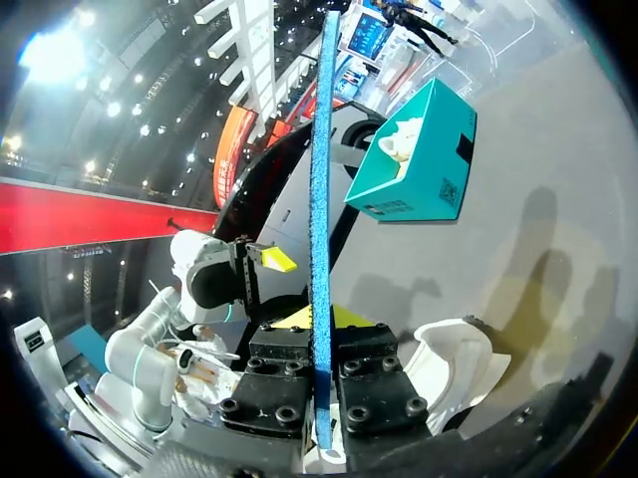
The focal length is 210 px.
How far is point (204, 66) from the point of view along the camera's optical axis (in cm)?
366.0

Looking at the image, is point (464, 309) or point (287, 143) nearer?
point (464, 309)

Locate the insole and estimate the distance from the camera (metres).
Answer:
(319, 179), 0.075 metres

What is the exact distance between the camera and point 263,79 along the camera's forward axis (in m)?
5.48

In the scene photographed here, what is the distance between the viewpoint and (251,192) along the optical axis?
8.594ft

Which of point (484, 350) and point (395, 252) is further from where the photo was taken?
point (395, 252)

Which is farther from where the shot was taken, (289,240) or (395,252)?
(289,240)

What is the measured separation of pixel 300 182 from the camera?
2.59m

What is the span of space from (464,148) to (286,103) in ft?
23.71

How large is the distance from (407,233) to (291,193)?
7.265 feet

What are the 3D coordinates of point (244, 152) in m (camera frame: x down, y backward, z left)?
(-2.310, -5.800, 2.378)

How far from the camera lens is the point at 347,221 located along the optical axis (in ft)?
9.13

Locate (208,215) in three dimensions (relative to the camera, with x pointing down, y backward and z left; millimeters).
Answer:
(-427, -5949, 3594)

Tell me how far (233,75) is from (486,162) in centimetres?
687.6

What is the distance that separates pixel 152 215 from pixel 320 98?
659.7 cm

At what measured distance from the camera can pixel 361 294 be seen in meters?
0.58

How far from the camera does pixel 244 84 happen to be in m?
5.24

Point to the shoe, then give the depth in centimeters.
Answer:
(454, 369), 13.0 centimeters

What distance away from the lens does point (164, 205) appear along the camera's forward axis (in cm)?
492.3
